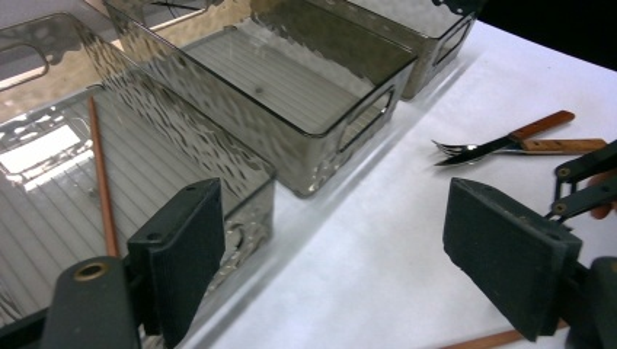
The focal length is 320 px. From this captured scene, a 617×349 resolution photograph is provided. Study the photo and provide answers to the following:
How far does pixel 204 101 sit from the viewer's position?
0.277 m

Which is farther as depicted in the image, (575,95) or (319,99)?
(575,95)

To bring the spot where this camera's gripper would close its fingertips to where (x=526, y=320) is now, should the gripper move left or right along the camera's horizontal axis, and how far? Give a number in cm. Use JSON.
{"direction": "right", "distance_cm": 4.0}

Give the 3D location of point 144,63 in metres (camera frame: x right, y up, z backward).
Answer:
(-0.162, 0.111, -0.311)

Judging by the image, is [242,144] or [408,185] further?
[408,185]

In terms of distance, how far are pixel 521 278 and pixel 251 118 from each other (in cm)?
20.5

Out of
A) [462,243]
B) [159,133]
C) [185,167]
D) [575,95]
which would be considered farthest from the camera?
[575,95]

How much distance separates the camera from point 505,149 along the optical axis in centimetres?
31.7

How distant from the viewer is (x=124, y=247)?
0.225m

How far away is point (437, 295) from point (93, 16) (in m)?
0.393

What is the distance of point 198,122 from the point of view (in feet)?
0.732

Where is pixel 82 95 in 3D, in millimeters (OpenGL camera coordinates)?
(-229, 81, -318)

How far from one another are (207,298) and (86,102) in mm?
242

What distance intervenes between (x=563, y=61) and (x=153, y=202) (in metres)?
0.568

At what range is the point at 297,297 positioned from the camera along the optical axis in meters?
0.218

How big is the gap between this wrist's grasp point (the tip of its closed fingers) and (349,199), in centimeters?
16.1

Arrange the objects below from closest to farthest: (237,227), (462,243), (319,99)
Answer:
(462,243) < (237,227) < (319,99)

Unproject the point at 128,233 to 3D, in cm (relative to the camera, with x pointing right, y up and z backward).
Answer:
(-13.2, -4.3, -23.2)

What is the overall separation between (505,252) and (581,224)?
0.923 feet

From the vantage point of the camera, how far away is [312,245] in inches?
9.55

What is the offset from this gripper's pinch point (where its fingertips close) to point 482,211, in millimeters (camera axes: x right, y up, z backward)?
(36, -2, 31)

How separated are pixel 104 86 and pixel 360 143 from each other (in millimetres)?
270

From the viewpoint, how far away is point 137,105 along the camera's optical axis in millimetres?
292

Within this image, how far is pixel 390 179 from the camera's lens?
0.950ft

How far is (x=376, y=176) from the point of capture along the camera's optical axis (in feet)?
0.952

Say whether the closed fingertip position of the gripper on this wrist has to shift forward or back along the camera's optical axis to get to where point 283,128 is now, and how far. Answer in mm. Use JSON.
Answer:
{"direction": "forward", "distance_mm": 106}

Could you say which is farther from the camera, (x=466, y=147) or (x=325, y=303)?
(x=466, y=147)
